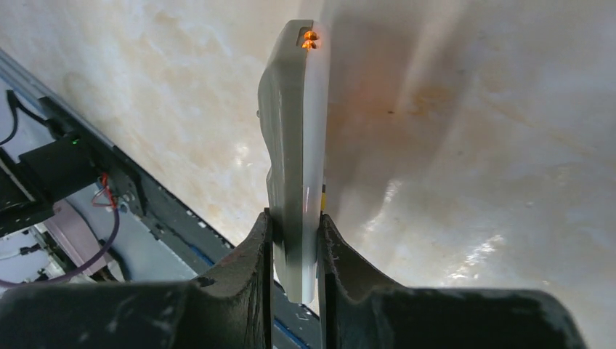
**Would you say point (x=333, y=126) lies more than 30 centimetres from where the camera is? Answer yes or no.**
No.

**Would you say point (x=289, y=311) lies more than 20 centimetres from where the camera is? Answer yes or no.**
Yes.

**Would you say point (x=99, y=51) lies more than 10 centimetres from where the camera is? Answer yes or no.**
Yes.

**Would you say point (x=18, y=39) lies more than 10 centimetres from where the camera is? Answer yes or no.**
Yes.

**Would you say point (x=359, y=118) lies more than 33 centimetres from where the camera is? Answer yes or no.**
No.

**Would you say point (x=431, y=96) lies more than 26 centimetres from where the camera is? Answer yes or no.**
No.

